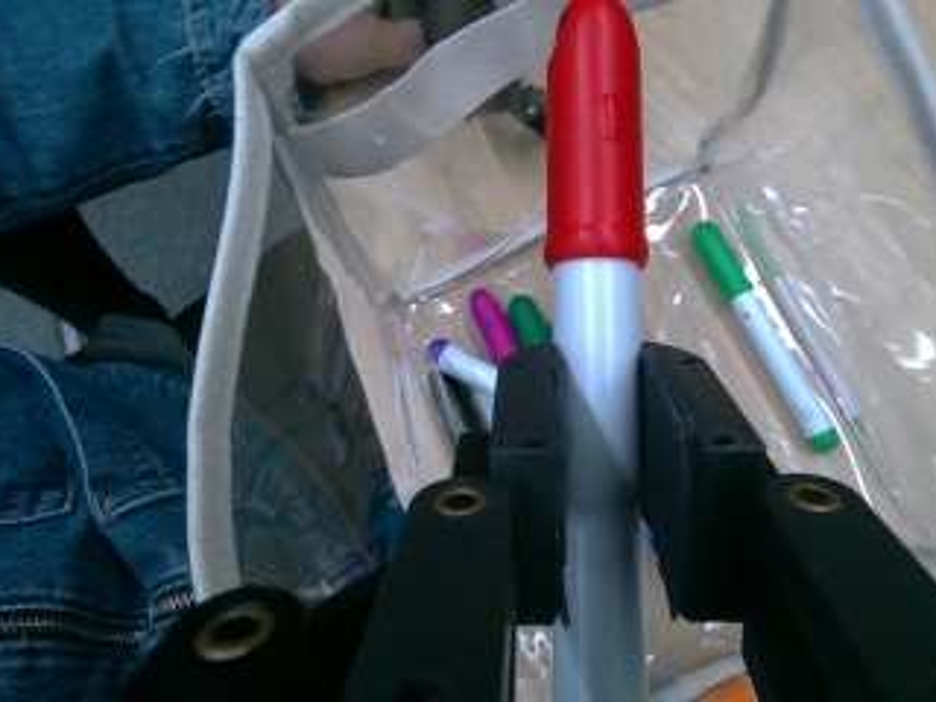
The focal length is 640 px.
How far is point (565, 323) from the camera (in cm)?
11.4
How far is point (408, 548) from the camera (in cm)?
6.3
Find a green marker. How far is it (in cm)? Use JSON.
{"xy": [764, 329], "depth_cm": 32.6}
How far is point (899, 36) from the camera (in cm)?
14.7
